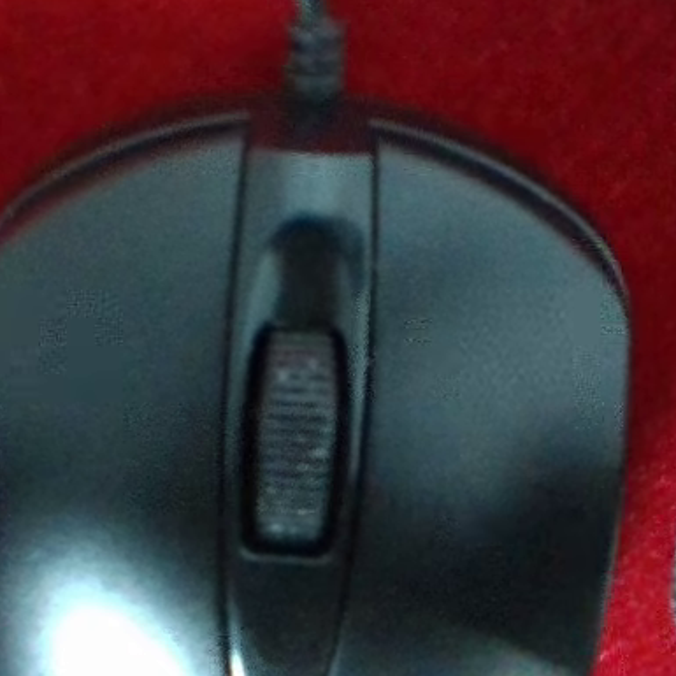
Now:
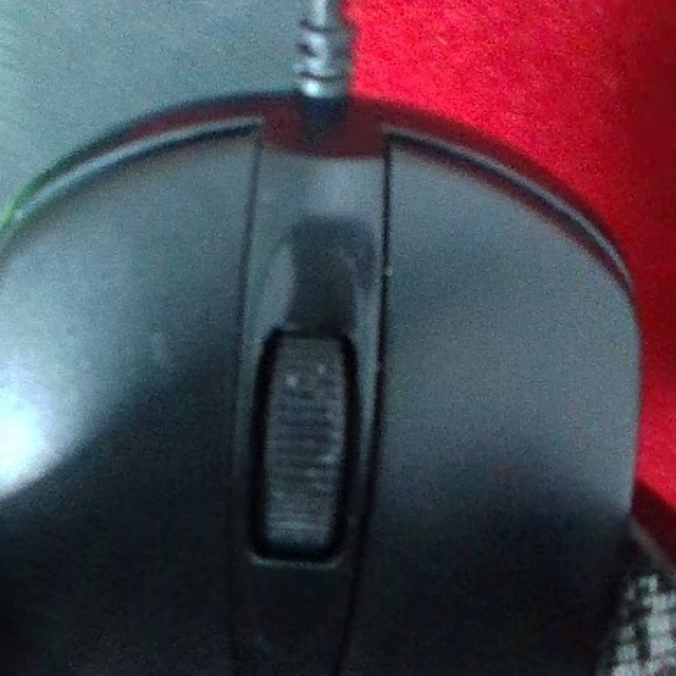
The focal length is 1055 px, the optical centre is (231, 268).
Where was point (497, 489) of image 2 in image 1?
moved
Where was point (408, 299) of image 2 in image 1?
moved
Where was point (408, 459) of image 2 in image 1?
moved
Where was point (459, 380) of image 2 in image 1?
moved
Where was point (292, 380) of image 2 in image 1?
moved
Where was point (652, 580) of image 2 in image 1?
on the gripper
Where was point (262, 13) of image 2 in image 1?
out of view
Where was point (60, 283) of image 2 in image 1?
moved
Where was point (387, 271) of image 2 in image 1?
moved
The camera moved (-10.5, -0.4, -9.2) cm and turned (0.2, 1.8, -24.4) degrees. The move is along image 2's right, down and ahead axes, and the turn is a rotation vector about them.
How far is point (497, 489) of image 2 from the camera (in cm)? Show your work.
Match in image 1: it moved, so can't triangulate
Estimated depth ≈ 8.9 cm
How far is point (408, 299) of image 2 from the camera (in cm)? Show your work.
Match in image 1: it moved, so can't triangulate
Estimated depth ≈ 8.6 cm
